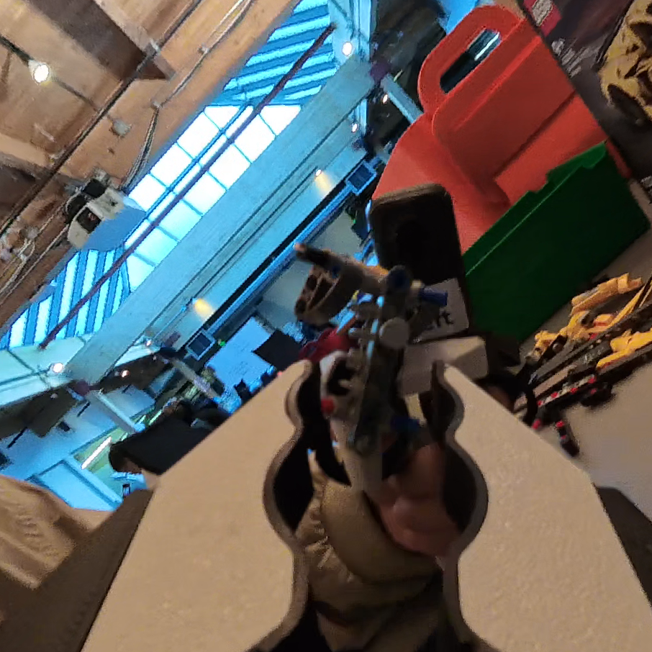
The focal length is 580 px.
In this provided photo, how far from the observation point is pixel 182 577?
0.07 metres

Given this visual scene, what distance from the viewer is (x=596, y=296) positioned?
51.4 cm

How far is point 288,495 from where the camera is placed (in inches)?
3.83

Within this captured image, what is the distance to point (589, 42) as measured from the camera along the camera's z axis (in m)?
0.56

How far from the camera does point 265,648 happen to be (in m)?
0.06

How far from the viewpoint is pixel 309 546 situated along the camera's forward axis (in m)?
0.38

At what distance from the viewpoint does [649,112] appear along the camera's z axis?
54.2 cm

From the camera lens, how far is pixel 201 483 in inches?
3.72
